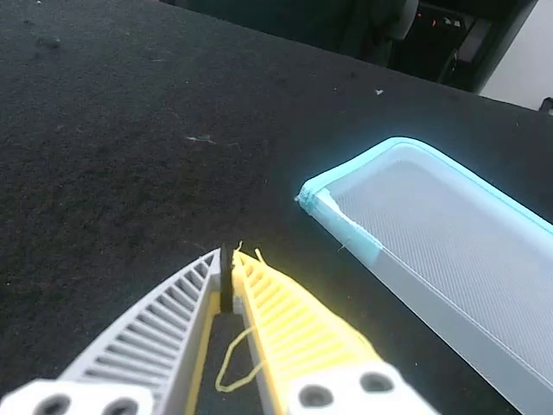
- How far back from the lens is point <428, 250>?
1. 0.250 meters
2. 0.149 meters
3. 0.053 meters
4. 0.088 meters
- 1.
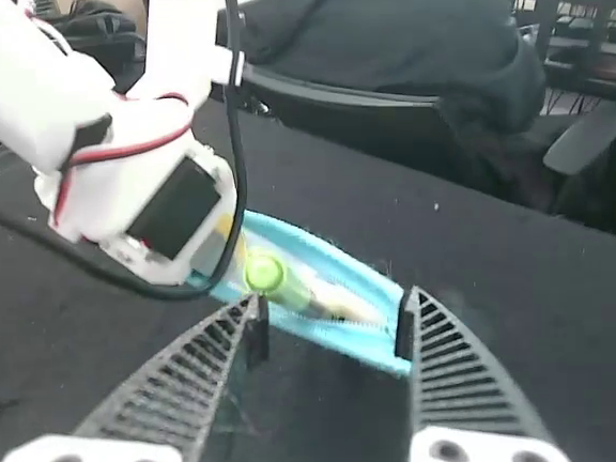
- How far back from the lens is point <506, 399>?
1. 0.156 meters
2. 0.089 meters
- 2.
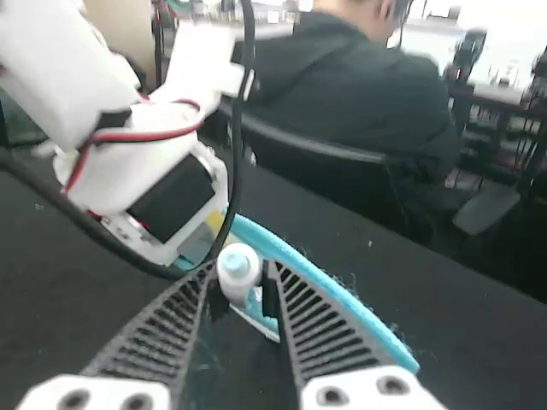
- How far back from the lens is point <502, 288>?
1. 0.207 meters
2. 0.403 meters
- 2.
